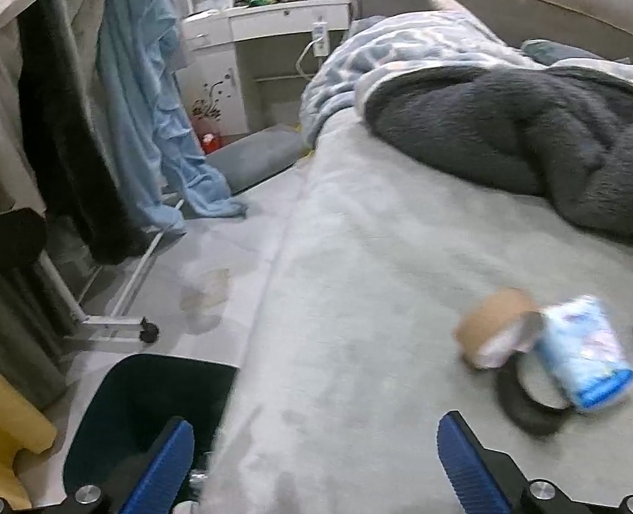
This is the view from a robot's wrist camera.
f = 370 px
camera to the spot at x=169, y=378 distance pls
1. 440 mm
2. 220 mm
1. 440 mm
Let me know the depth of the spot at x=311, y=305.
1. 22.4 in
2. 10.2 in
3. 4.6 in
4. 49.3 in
2. 10.2 in
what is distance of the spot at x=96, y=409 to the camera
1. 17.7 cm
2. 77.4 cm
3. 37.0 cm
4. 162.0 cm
3. 37.0 cm
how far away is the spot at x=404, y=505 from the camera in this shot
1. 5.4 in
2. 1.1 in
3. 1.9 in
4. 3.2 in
1. 5.4 in
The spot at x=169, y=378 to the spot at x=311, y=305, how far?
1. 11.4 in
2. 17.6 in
1. 11.4 in
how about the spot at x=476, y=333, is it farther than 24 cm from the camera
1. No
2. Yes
1. No
